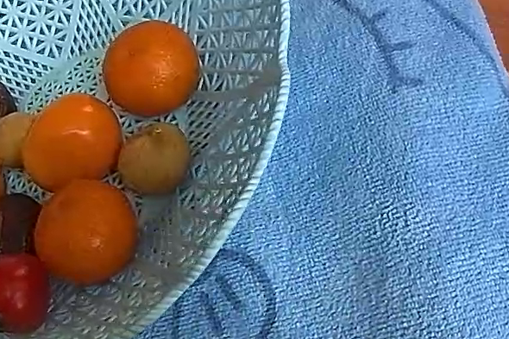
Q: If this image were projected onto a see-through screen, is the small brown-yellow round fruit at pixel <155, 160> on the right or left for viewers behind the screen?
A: Right.
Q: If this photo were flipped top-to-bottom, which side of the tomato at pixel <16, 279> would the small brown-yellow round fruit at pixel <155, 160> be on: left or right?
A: Right.
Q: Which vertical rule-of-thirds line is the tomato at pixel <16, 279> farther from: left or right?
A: Right.
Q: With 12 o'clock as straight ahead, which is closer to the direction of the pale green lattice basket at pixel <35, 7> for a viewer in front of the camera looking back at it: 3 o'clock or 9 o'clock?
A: 3 o'clock.
